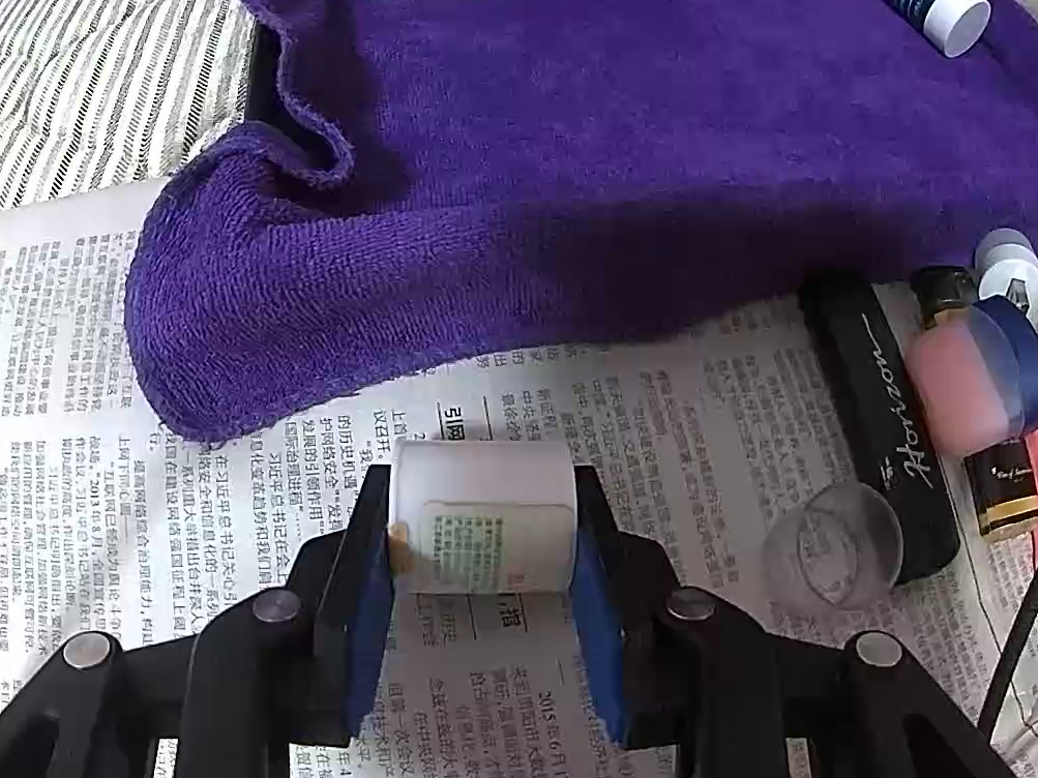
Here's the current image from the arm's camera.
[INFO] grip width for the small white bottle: 0.03 m
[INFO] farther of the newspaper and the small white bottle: the newspaper
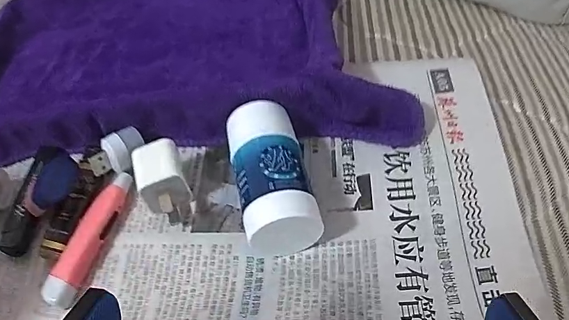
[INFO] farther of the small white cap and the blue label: the small white cap
